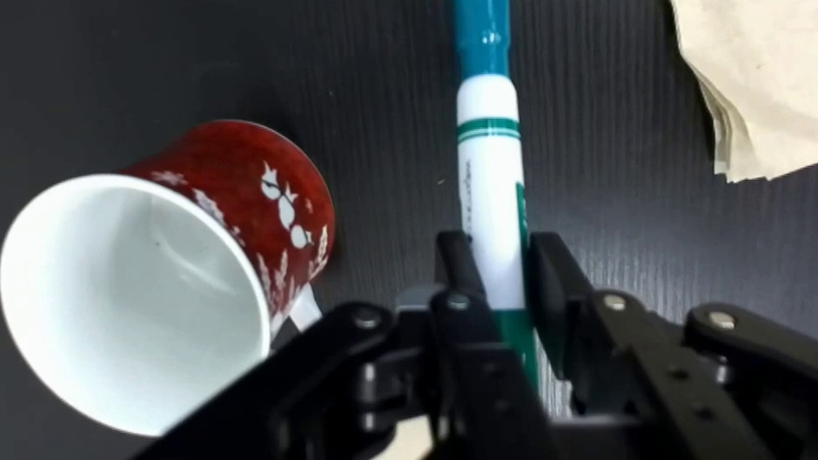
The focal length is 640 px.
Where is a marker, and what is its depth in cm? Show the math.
Location: (490, 150)
Edge pixels: (459, 179), (522, 175)
Size in the image = sqrt((522 - 459)**2 + (179 - 175)**2) = 63 px
True size ~ 1.7 cm
Distance from the camera = focal length * true size / size in the image = 640 * 1.7 / 63 = 17.3 cm
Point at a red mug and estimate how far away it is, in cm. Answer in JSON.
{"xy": [164, 254], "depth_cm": 29.6}
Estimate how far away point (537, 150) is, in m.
0.27
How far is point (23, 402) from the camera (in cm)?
36.3
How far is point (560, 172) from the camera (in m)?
0.27
